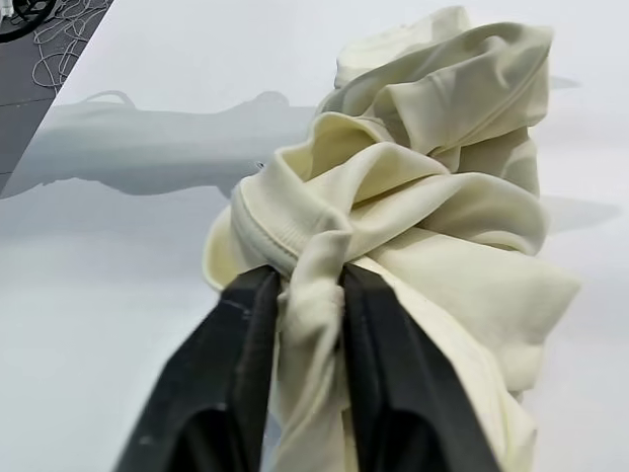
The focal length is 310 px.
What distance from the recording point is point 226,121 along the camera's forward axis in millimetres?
216

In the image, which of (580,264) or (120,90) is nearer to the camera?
(580,264)

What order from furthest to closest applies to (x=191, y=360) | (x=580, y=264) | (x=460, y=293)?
(x=580, y=264), (x=460, y=293), (x=191, y=360)

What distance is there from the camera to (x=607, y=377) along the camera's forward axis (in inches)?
4.46

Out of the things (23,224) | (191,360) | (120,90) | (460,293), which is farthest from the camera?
(120,90)

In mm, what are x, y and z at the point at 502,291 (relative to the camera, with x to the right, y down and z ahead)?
(63, 19, 103)

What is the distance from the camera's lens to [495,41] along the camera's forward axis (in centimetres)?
12.2

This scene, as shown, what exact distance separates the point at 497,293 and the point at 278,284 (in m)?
0.074

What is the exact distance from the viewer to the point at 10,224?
7.47 inches

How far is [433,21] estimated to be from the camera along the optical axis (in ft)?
0.636

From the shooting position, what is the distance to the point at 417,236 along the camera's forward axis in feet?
0.377

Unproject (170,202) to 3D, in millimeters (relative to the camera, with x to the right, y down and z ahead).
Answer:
(-86, -20, 186)

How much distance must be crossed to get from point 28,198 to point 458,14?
286mm

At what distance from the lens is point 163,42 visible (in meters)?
0.274

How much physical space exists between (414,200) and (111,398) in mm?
153

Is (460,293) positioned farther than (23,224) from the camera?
No

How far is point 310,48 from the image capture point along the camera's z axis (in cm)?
24.7

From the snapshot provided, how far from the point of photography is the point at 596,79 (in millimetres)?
195

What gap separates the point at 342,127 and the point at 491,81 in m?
0.057

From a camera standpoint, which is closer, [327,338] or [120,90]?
[327,338]

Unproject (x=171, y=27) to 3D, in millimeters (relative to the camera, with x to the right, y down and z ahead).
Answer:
(-128, -186, 284)

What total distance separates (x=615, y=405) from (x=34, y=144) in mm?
360

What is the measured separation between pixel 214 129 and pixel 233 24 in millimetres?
125
